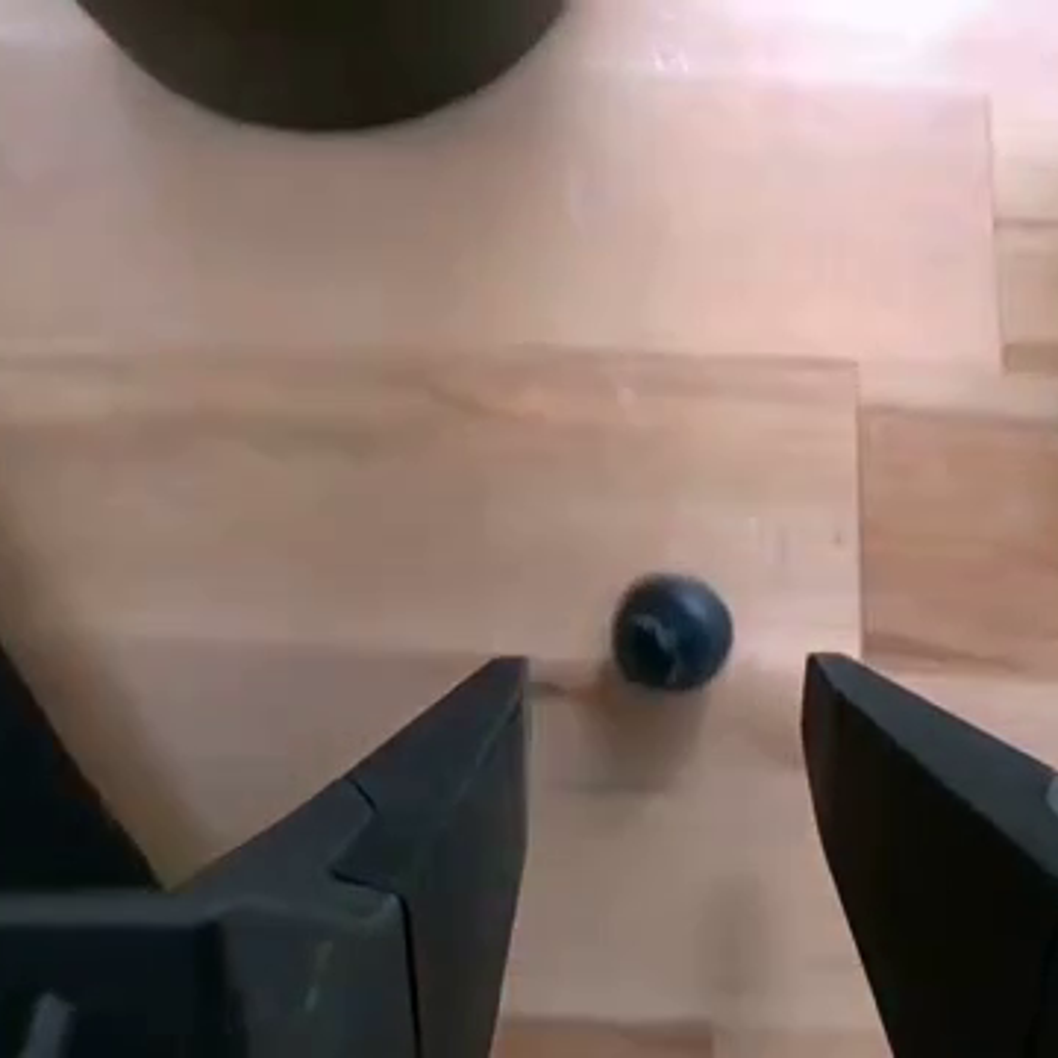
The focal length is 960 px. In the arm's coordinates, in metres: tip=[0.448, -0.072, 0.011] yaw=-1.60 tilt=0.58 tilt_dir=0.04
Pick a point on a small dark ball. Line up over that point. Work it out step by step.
Small dark ball: pixel (671, 633)
Going straight down, the gripper lands at: (674, 697)
Gap right in the image ≈ 0.000 m
Gap up in the image ≈ 0.008 m
Image right, in the arm's axes = (cos(yaw), sin(yaw)) = (cos(-1.60), sin(-1.60)) = (-0.029, -1.000)
Image up, in the arm's axes = (-sin(yaw), cos(yaw)) = (1.000, -0.029)
Move = gap right × image right + gap up × image up = 0.000 × (-0.029, -1.000) + 0.008 × (1.000, -0.029) = (0.008, 0.000) m
Goal = tip + move = (0.448, -0.072) + (0.008, 0.000) = (0.456, -0.072) m
Length of the move = √(0.008² + 0.000²) = 0.008 m
Lined up before the move (within 0.02 m)? 0.008 < 0.02, so yes
